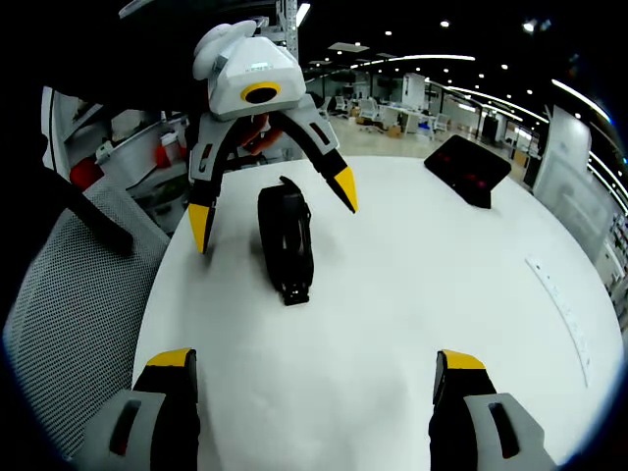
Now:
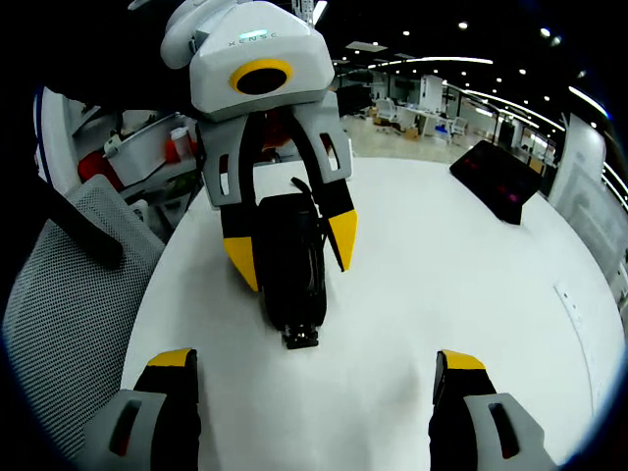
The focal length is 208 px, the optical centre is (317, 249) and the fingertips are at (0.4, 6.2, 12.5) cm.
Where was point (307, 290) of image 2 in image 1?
[300, 256]
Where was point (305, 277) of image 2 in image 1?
[296, 243]
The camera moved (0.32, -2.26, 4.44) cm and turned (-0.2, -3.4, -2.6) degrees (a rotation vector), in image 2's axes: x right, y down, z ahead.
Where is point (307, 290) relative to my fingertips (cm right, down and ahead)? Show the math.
In image 1: (300, 256)
Lens distortion: small
With the camera's turn undone = (300, 256) rotated by (0.2, 3.4, 2.6) degrees = (312, 255)
Parallax in y = 255 - 290 = -35 px
Pixels from centre = 255 - 249 = 6 px
Depth = (focal length * move down - pixels from centre * move ahead) / parallax = (208 * (-2.26) - 6 * 4.44) / (-35) = (-470.08 - 26.64) / (-35) = -496.72 / (-35) = 14.2 cm
Right of the camera = (x - centre x) * depth / focal length = (307 - 317) * 14.2 / 208 = -0.7 cm
Down from the camera = (y - centre y) * depth / focal length = (290 - 249) * 14.2 / 208 = 2.8 cm
Offset = (right, down, depth) - fingertips = (-0.7, 2.8, 14.2) - (0.4, 6.2, 12.5) = (-1.1, -3.4, 1.7) cm
Between the fingers? no
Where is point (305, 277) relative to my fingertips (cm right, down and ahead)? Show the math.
In image 1: (296, 243)
Lens distortion: small
With the camera's turn undone = (296, 243) rotated by (0.2, 3.4, 2.6) degrees = (309, 242)
Parallax in y = 242 - 277 = -35 px
Pixels from centre = 242 - 249 = -7 px
Depth = (focal length * move down - pixels from centre * move ahead) / parallax = (208 * (-2.26) - (-7) * 4.44) / (-35) = (-470.08 - (-31.08)) / (-35) = -439 / (-35) = 12.5 cm
Right of the camera = (x - centre x) * depth / focal length = (305 - 317) * 12.5 / 208 = -0.7 cm
Down from the camera = (y - centre y) * depth / focal length = (277 - 249) * 12.5 / 208 = 1.7 cm
Offset = (right, down, depth) - fingertips = (-0.7, 1.7, 12.5) - (0.4, 6.2, 12.5) = (-1.1, -4.5, 0.0) cm
Between the fingers? no
